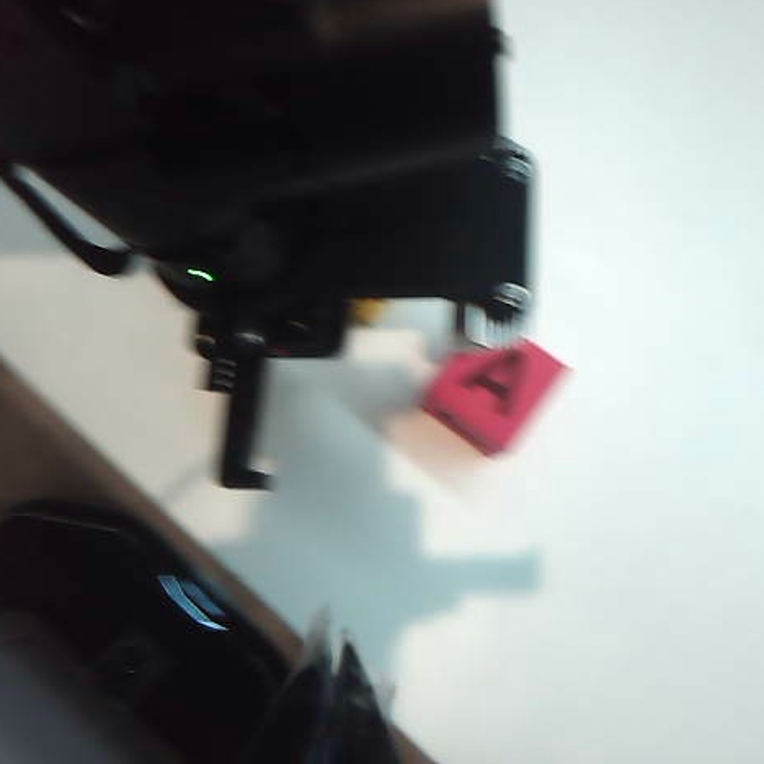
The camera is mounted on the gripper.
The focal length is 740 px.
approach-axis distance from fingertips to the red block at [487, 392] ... 23.2 cm
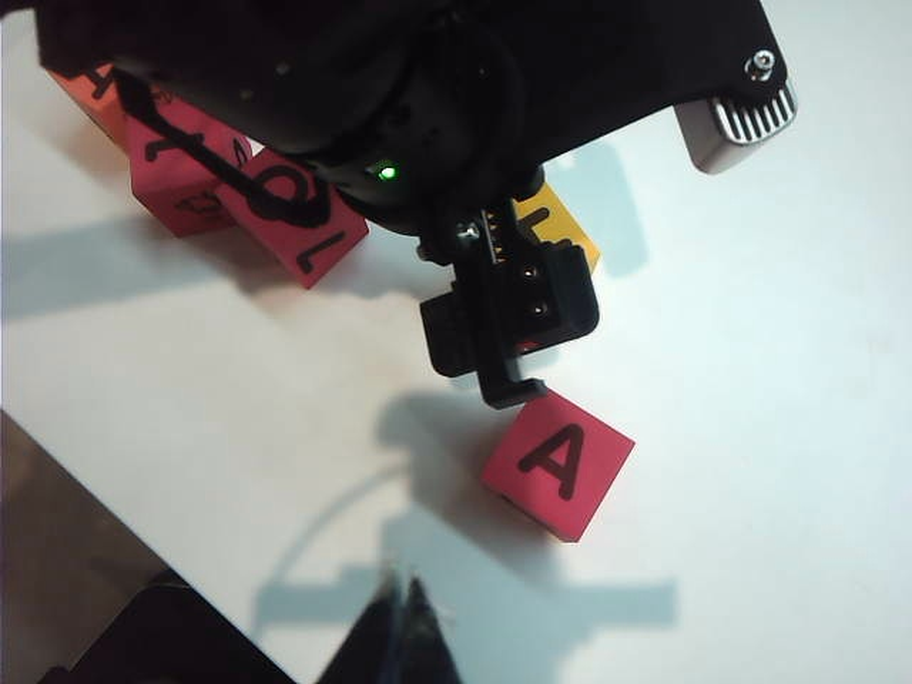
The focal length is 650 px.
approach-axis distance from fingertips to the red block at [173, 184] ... 25.6 cm
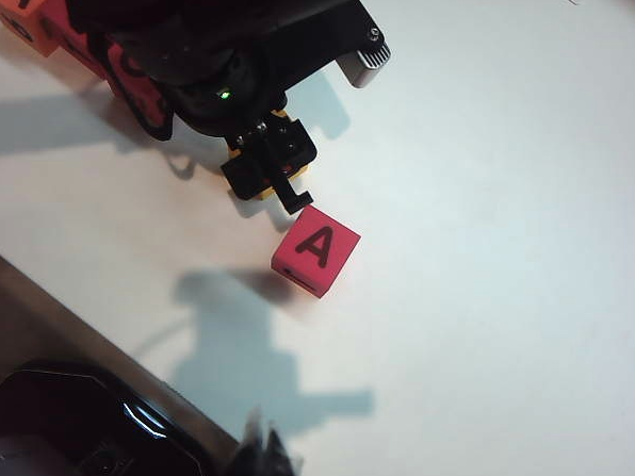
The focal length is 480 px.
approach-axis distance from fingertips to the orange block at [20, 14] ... 36.6 cm
